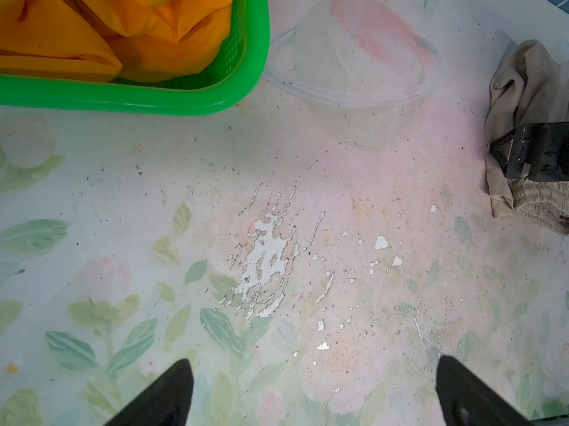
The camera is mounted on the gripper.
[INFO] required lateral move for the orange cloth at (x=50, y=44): left
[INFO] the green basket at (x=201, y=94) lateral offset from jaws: left by 7.7 centimeters
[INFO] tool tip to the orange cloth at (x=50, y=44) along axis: 13.7 centimeters
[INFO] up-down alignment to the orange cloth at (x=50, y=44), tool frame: up by 11.3 centimeters
